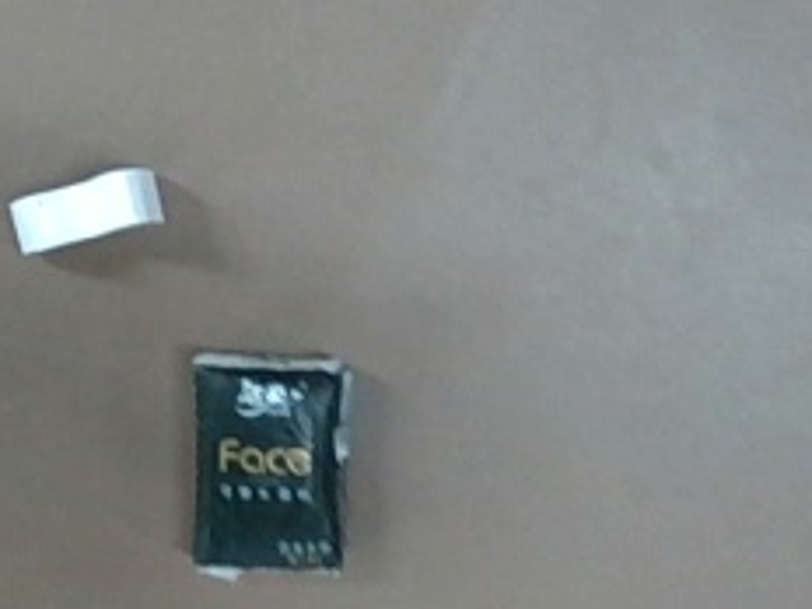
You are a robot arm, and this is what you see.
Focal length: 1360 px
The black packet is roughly 4.9 centimeters across.
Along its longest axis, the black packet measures 7.3 centimeters.
